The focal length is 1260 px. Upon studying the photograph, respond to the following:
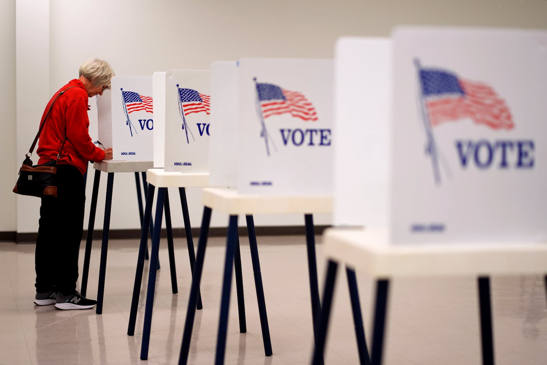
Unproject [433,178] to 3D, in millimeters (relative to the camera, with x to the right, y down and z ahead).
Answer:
(286, -7, 2248)

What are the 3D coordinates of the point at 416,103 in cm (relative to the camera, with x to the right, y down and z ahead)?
(25, -14, 221)

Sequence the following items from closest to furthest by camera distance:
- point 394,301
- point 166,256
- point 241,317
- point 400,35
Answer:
point 400,35 < point 241,317 < point 394,301 < point 166,256

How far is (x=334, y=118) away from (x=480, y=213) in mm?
971

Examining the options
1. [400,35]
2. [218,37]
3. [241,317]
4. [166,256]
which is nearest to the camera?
[400,35]

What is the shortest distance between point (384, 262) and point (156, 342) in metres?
3.74

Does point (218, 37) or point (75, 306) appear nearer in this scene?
point (75, 306)

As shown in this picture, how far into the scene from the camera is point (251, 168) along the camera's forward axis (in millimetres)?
3402

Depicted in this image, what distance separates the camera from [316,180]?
3.48 m

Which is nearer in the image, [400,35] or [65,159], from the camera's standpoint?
[400,35]

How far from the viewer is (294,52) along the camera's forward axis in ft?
43.0

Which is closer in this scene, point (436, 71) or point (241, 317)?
point (436, 71)

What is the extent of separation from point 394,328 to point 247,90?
3.09m

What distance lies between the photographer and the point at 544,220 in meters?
2.38

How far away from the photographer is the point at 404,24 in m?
13.7

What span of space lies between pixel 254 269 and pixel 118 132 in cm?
170

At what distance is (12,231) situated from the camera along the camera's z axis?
39.0 feet

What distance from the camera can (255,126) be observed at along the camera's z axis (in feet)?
11.3

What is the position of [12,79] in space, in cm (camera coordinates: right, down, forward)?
(-244, -96, 1176)

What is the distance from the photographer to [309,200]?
3355 mm

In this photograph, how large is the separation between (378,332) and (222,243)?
32.8 feet

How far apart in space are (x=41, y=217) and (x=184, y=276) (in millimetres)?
2168

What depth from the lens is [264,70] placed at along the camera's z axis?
137 inches
